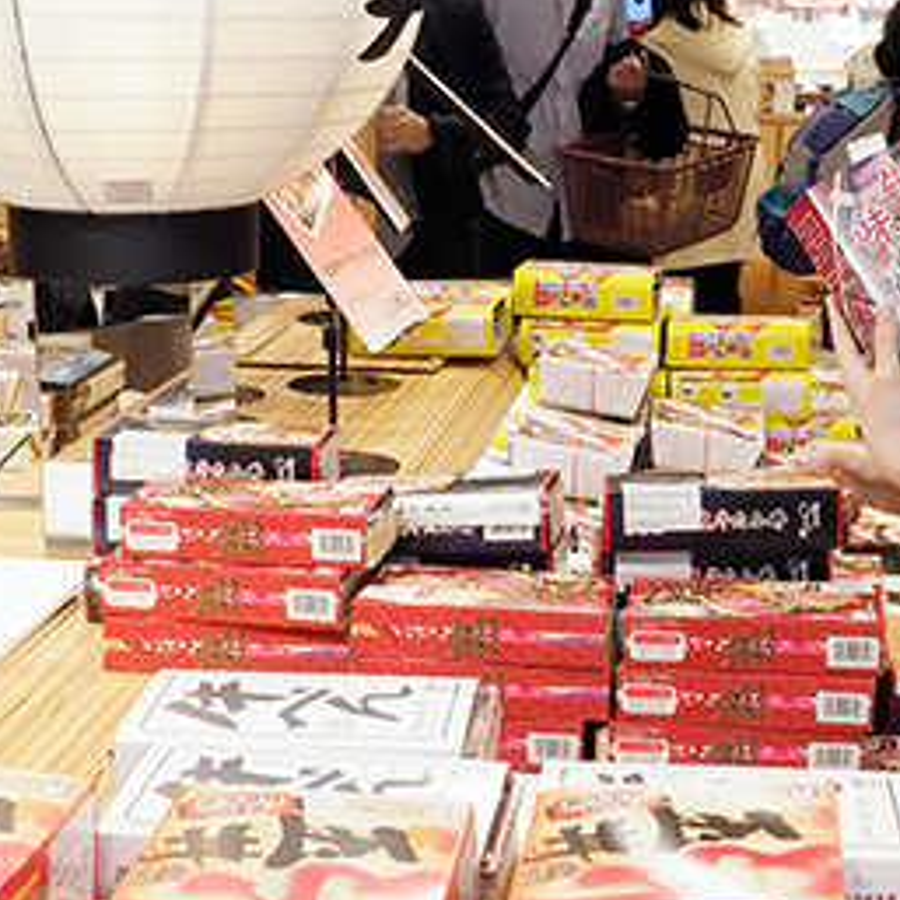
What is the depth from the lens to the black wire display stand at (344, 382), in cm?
305.5
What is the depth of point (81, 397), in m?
3.074
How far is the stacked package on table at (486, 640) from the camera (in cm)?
156.7
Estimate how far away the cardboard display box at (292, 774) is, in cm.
112.7
